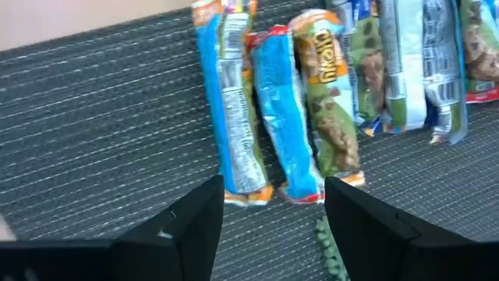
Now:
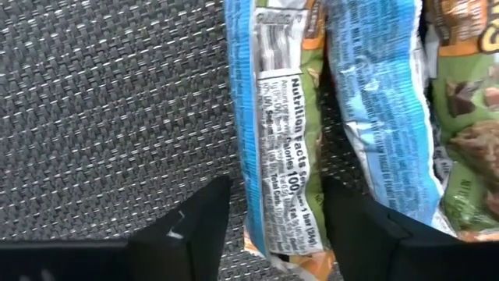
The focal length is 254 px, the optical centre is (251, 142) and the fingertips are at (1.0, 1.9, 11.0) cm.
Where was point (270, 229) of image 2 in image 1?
[236, 175]
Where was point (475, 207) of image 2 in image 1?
[331, 162]
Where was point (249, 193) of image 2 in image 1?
[222, 155]
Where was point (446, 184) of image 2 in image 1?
[319, 152]
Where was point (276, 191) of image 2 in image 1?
[237, 150]
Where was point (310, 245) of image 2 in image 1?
[258, 181]
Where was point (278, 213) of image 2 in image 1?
[239, 163]
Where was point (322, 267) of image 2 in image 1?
[266, 195]
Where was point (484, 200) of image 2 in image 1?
[334, 158]
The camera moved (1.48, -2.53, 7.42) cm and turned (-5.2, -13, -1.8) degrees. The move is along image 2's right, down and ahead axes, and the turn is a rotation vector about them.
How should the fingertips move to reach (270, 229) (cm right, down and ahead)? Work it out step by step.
Match in image 1: (236, 175)
Lens distortion: small
Corrected for the turn = (236, 175) rotated by (5.2, 13, 1.8) degrees = (293, 152)
Parallax in y = 152 − 229 = -77 px
Pixels from centre = 152 − 142 = 10 px
Depth = (focal length × move down − pixels from centre × move ahead) / parallax = (254 × (-2.53) − 10 × 7.42) / (-77) = (-642.62 − 74.2) / (-77) = -716.82 / (-77) = 9.3 cm
Right of the camera = (x − centre x) × depth / focal length = (270 − 251) × 9.3 / 254 = 0.7 cm
Down from the camera = (y − centre y) × depth / focal length = (229 − 142) × 9.3 / 254 = 3.2 cm
Offset = (right, down, depth) − fingertips = (0.7, 3.2, 9.3) − (1.0, 1.9, 11.0) = (-0.3, 1.3, -1.7) cm
Between the fingers? yes
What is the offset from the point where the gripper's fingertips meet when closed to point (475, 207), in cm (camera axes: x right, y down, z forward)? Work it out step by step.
Match in image 1: (331, 162)
Lens distortion: small
Corrected for the turn = (331, 162) rotated by (5.2, 13, 1.8) degrees = (400, 143)
Parallax in x = 400 − 475 = -75 px
Pixels from centre = 400 − 251 = 149 px
Depth = (focal length × move right − pixels from centre × move ahead) / parallax = (254 × 1.48 − 149 × 7.42) / (-75) = (375.92 − 1105.58) / (-75) = -729.66 / (-75) = 9.7 cm
Right of the camera ≈ 8.7 cm
Down from the camera ≈ 2.5 cm
Offset = (right, down, depth) − fingertips = (8.7, 2.5, 9.7) − (1.0, 1.9, 11.0) = (7.7, 0.6, -1.3) cm
Between the fingers? no
